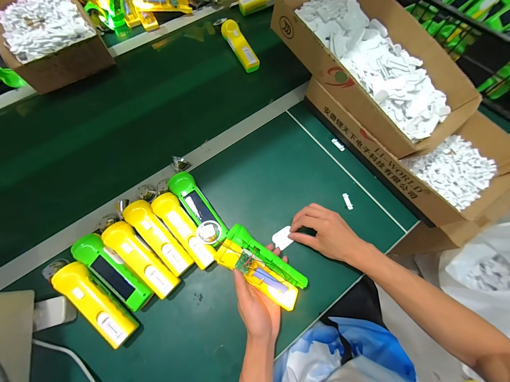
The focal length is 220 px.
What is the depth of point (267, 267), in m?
0.359
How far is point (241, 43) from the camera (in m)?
0.599
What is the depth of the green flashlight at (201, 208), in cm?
44.8
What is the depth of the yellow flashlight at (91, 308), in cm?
37.9
